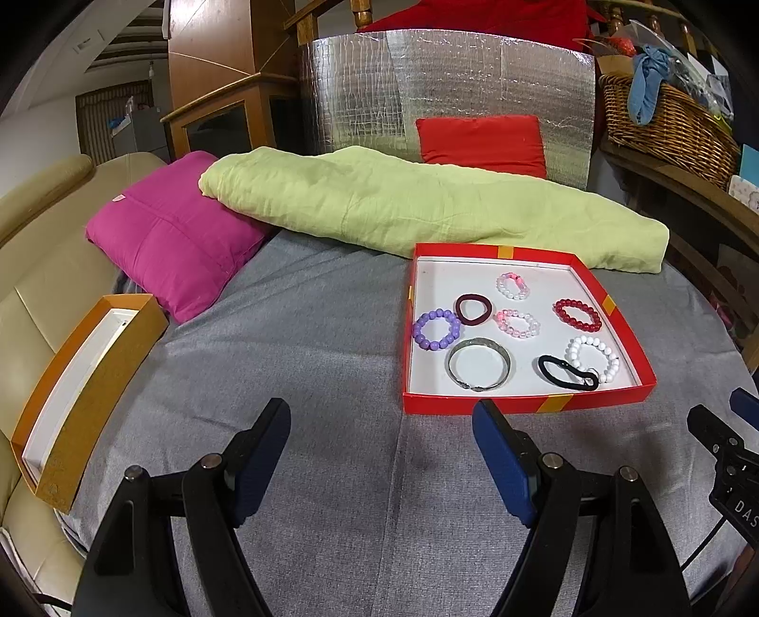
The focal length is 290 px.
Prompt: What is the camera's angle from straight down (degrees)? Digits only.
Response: 52

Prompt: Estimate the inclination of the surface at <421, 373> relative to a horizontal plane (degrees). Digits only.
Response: 1

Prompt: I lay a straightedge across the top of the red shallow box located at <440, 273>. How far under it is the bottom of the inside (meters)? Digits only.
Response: 0.023

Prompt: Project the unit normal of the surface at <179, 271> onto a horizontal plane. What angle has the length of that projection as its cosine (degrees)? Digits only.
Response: 48

